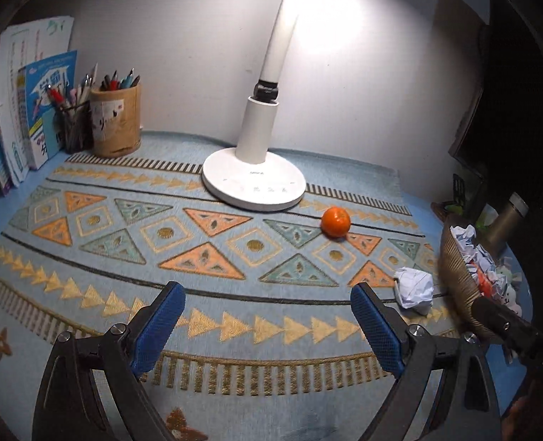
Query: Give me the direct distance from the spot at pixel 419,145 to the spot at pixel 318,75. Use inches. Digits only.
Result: 11.2
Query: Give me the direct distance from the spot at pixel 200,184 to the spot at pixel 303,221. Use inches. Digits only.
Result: 6.1
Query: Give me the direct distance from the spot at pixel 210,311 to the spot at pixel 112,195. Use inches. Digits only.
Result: 8.2
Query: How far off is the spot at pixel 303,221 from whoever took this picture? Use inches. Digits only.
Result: 11.5
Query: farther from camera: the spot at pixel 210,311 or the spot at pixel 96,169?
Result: spot at pixel 96,169
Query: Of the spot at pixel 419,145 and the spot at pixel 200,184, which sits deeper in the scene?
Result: spot at pixel 419,145
